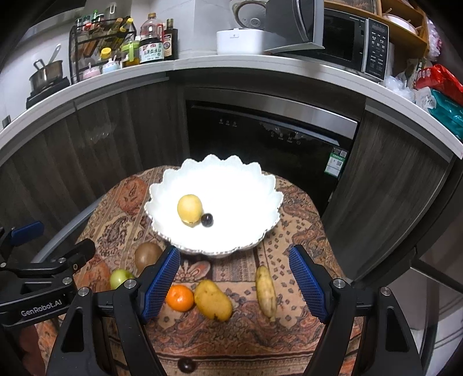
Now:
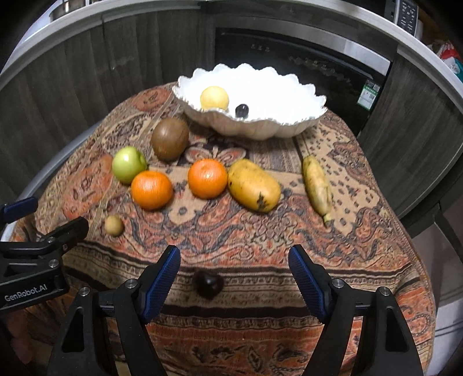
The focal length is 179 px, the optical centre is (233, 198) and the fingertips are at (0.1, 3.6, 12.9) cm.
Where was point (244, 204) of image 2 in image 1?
[206, 315]
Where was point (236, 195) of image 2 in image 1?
[200, 311]
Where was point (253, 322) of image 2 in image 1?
out of view
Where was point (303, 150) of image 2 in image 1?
[260, 254]
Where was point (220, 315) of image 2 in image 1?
out of view
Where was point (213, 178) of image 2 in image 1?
[183, 301]
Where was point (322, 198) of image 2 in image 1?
[267, 307]
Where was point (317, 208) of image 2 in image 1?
[264, 312]
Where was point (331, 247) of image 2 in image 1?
[275, 338]
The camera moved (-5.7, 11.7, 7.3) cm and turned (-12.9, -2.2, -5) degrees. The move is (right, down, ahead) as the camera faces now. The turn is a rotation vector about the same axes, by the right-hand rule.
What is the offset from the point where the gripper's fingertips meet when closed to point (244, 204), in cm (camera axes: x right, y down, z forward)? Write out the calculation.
In image 1: (206, 315)
Lens distortion: too large to triangulate
Depth ≈ 19.3 cm
Right of the camera = (x − centre x) × depth / focal length = (244 − 233) × 19.3 / 179 = 1.2 cm
Down from the camera = (y − centre y) × depth / focal length = (204 − 198) × 19.3 / 179 = 0.6 cm
From the fingertips = (right, down, depth) − fingertips = (1.2, 0.6, 19.3) − (0.1, 3.6, 12.9) = (1.1, -3.0, 6.4) cm
Is that point where the fingertips would close? no
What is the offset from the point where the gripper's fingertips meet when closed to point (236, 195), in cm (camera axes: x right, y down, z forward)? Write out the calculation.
In image 1: (200, 311)
Lens distortion: too large to triangulate
Depth ≈ 19.4 cm
Right of the camera = (x − centre x) × depth / focal length = (236 − 233) × 19.4 / 179 = 0.3 cm
Down from the camera = (y − centre y) × depth / focal length = (195 − 198) × 19.4 / 179 = -0.3 cm
From the fingertips = (right, down, depth) − fingertips = (0.3, -0.3, 19.4) − (0.1, 3.6, 12.9) = (0.2, -3.9, 6.5) cm
Is that point where the fingertips would close? no
